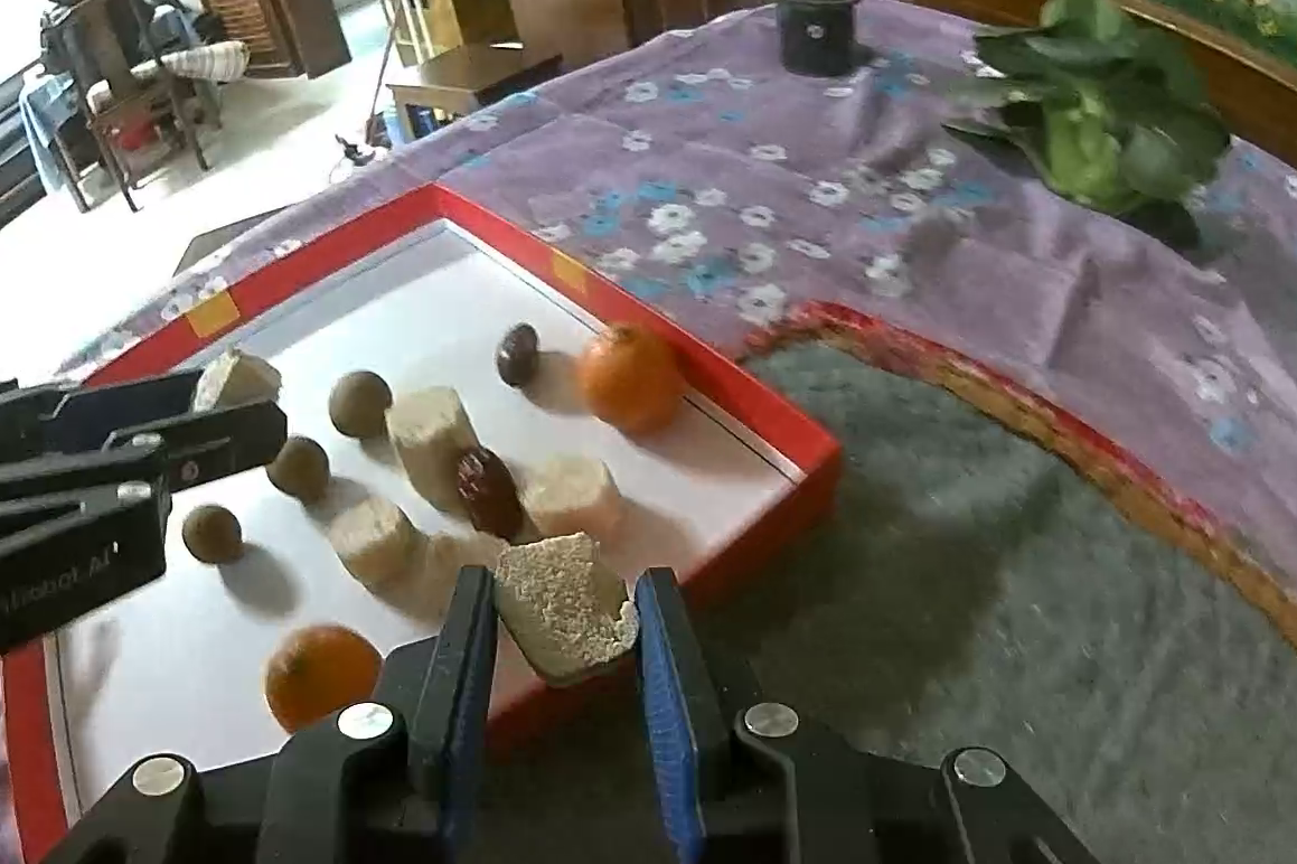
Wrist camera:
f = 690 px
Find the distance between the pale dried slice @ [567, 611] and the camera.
112 millimeters
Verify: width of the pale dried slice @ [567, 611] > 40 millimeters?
Nope
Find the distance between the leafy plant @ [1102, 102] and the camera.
237 millimeters
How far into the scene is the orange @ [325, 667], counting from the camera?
159 millimeters
